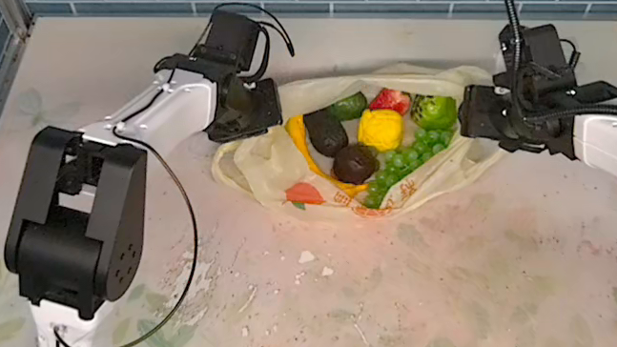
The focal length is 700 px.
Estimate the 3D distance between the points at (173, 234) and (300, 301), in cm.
19.7
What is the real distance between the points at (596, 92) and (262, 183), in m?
0.475
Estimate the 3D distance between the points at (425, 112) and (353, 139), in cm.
11.5
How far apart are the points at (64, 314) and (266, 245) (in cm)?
41.2
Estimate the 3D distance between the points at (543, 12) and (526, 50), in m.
0.547
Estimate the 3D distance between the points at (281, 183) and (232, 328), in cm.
20.2
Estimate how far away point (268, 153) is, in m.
0.994
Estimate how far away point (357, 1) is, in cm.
125.2
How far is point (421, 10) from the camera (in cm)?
125.0
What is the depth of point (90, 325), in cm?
57.2
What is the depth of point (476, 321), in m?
0.896
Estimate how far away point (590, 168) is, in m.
0.678
